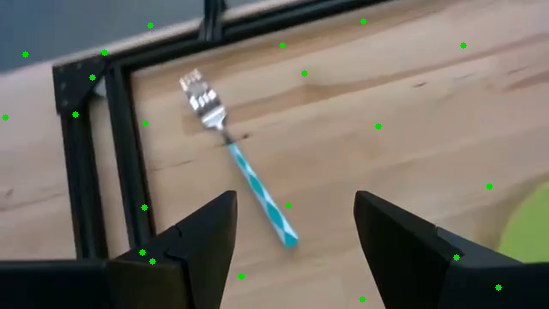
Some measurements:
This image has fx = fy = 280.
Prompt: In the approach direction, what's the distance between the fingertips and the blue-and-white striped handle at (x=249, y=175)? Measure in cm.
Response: 17.8

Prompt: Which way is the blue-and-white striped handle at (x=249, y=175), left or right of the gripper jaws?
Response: left

